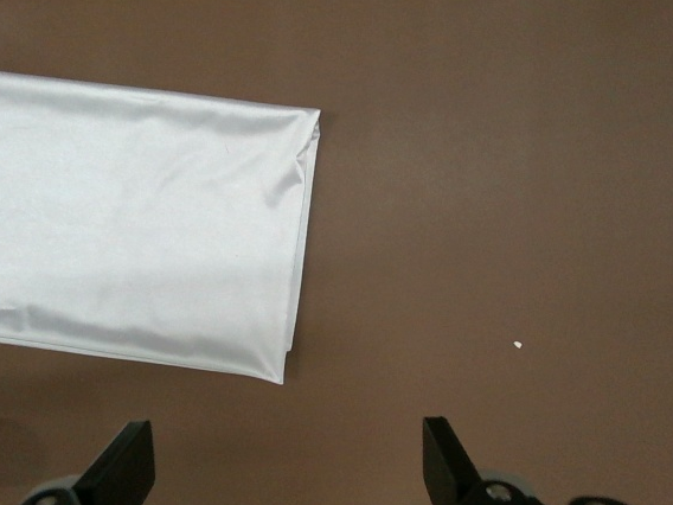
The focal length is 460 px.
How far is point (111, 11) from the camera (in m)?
0.577
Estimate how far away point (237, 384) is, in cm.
60.8
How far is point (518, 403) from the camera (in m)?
0.598
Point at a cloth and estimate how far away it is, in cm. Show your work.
Pixel: (120, 222)
Endpoints: (97, 354), (129, 87)
Size in the image = √((129 − 97)² + (354 − 87)²) = 269 px
Real size ≈ 34.9 cm
Distance from the camera = focal length × real size / size in the image = 460 × 34.9 / 269 = 59.7 cm
